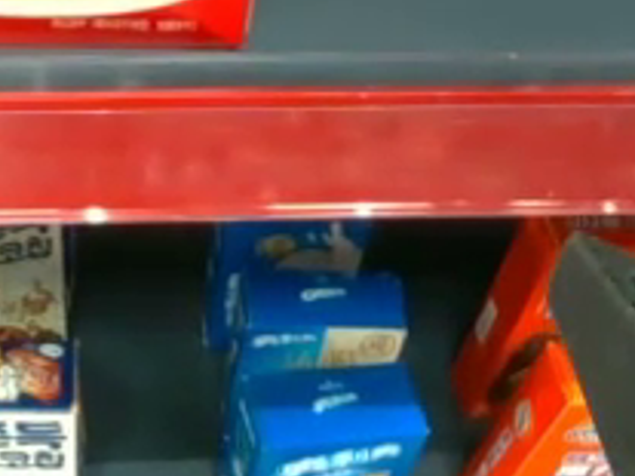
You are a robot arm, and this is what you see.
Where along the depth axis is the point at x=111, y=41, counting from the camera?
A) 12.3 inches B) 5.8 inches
A)

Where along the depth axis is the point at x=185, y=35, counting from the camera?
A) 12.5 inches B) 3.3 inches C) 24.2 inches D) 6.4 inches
A)

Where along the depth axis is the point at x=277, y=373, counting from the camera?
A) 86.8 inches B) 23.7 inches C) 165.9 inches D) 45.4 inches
B)

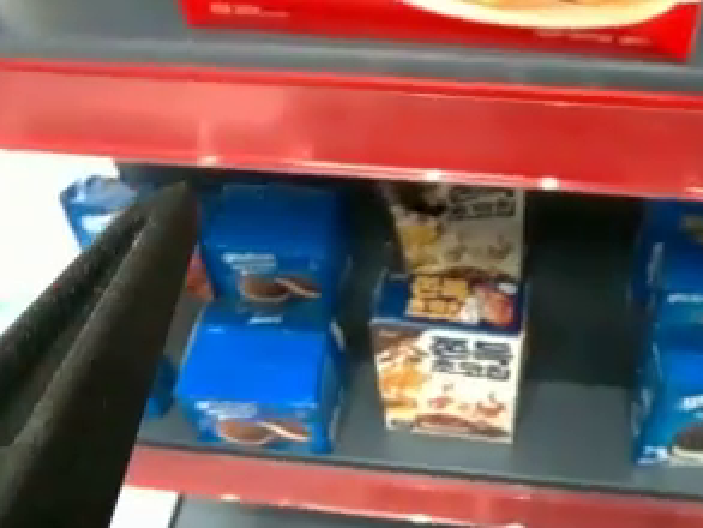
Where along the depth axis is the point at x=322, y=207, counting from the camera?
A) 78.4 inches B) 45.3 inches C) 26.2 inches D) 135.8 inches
C)

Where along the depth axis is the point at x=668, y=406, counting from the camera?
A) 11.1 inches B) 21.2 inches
B)

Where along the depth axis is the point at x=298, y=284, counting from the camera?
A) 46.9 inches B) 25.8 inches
B)

